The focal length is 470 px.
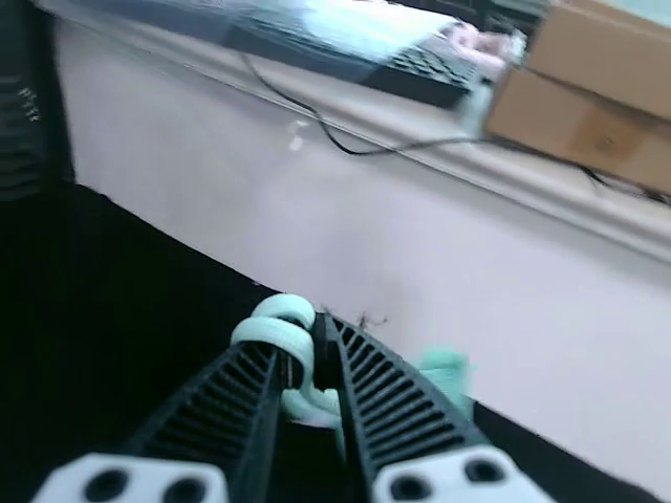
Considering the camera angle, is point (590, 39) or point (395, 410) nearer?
point (395, 410)

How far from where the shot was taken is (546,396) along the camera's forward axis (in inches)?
16.67

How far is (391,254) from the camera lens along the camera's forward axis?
431 millimetres

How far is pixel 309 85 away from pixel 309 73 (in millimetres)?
12

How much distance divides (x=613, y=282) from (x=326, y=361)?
29.7 centimetres

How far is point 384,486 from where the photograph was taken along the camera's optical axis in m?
0.07

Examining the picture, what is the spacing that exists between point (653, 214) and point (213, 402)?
0.30m

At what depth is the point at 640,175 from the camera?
29.7 centimetres

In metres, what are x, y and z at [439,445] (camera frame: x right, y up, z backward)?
(0.019, -0.036, -0.085)

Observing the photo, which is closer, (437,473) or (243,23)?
(437,473)

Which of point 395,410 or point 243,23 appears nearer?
point 395,410

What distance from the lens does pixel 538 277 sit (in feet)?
1.22

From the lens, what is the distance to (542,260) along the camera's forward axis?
1.183 ft

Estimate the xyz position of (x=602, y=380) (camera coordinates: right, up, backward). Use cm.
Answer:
(21.8, -11.0, -38.8)

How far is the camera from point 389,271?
0.44 meters

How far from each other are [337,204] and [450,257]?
4.38 inches

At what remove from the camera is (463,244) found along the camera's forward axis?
39.0 centimetres

